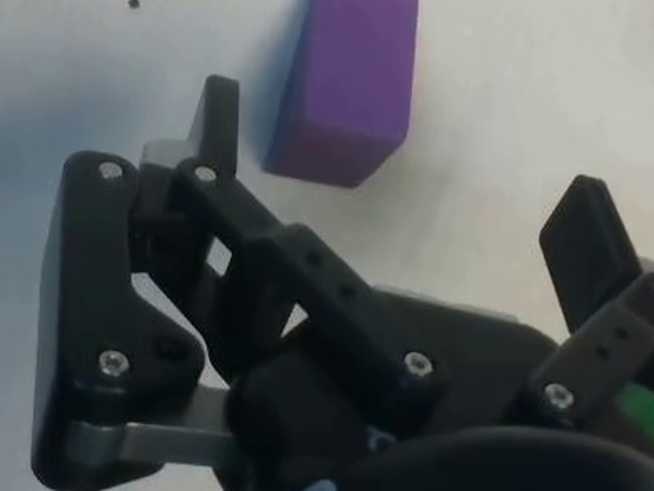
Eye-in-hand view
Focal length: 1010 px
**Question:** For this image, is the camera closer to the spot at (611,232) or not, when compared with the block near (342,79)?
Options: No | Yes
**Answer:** Yes

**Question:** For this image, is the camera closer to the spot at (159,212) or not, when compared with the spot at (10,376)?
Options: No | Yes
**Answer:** Yes

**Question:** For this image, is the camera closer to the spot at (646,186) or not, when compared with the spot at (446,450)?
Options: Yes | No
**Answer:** No

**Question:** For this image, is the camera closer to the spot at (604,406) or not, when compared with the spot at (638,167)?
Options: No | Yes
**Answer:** Yes

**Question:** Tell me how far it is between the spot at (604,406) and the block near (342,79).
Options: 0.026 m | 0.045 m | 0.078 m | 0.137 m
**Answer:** 0.137 m

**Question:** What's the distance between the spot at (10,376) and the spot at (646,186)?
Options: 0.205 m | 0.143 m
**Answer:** 0.205 m

